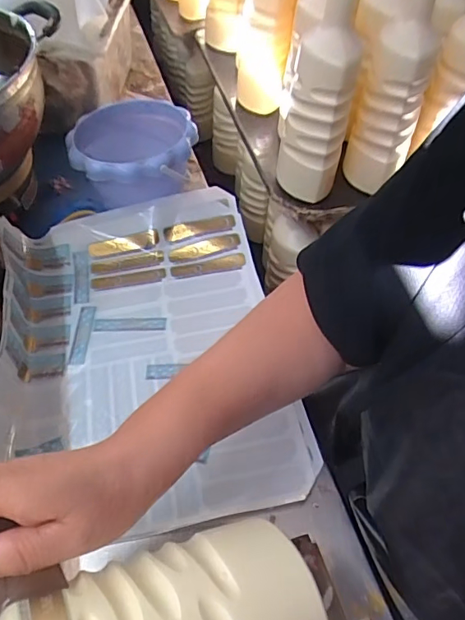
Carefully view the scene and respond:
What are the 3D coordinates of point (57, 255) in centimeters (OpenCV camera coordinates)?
(-22.9, -7.0, 62.0)

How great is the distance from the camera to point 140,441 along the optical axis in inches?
11.48

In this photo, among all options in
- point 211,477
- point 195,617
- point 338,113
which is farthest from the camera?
point 338,113

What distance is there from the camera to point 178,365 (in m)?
0.508

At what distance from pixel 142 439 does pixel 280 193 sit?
1.498 ft

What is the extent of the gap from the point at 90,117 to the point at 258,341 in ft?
1.399

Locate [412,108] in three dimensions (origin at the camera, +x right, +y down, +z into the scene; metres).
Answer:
(0.205, -0.228, 0.582)

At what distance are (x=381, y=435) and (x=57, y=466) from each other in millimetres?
204

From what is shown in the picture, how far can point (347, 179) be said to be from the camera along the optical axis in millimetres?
693

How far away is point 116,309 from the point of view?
0.569m

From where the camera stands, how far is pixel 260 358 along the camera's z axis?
0.358 m

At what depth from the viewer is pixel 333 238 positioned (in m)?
0.386

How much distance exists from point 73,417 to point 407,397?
0.335 metres

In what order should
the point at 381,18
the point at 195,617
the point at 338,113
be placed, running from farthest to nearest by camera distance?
the point at 381,18
the point at 338,113
the point at 195,617

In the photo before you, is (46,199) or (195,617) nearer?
(195,617)

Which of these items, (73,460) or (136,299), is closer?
(73,460)

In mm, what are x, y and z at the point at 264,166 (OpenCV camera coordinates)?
(44, -201, 704)

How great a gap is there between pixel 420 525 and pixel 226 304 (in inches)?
13.37

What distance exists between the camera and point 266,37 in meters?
0.722

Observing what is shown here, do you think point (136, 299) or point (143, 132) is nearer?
point (136, 299)

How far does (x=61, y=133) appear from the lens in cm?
79.1

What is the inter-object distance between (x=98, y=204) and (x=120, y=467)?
48.8 cm

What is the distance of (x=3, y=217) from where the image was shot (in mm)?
593
